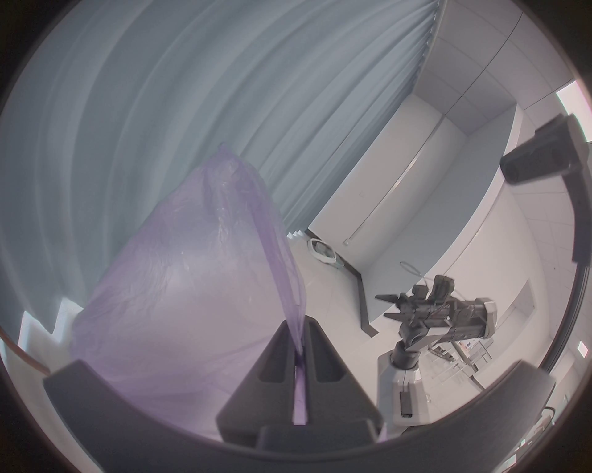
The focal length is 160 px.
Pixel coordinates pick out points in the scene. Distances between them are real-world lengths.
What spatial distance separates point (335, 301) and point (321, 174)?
1.059 m

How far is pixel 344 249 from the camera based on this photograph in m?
2.180

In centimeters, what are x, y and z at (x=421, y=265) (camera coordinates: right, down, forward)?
(101.2, 23.0, 106.6)

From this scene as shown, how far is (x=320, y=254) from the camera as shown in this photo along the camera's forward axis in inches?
72.09

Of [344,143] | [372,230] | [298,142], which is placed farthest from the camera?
[372,230]

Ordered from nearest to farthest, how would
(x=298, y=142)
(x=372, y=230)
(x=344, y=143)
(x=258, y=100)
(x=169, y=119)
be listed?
1. (x=169, y=119)
2. (x=258, y=100)
3. (x=298, y=142)
4. (x=344, y=143)
5. (x=372, y=230)

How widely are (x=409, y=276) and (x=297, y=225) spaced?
3.929ft

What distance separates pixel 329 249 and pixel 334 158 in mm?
1197

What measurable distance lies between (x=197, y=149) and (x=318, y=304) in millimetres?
1166

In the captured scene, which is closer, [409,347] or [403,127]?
[409,347]

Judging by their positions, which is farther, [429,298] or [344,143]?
[344,143]

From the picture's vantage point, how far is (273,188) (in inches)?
32.12

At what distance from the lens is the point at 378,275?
1674 millimetres

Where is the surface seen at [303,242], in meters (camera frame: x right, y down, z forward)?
(0.097, 0.071, 1.971)

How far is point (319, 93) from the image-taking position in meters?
0.507

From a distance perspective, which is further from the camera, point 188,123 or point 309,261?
point 309,261

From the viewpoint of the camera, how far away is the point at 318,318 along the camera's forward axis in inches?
39.54

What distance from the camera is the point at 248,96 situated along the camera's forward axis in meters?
0.382

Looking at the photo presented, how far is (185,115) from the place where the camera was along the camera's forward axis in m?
0.270

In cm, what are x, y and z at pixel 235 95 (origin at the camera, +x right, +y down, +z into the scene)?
(-18.2, -42.5, 35.7)

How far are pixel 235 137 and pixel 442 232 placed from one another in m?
1.595

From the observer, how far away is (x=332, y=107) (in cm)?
63.4

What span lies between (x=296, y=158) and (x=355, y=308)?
4.613 feet
